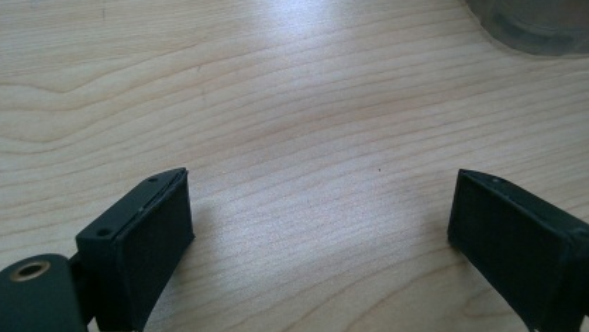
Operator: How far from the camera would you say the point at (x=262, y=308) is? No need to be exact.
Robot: about 4 inches
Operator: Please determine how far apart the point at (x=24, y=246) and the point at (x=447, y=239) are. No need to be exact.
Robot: about 5 inches
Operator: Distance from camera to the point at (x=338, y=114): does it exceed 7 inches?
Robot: no
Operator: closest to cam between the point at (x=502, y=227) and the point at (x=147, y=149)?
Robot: the point at (x=502, y=227)
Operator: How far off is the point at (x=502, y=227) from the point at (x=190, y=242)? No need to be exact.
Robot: about 3 inches
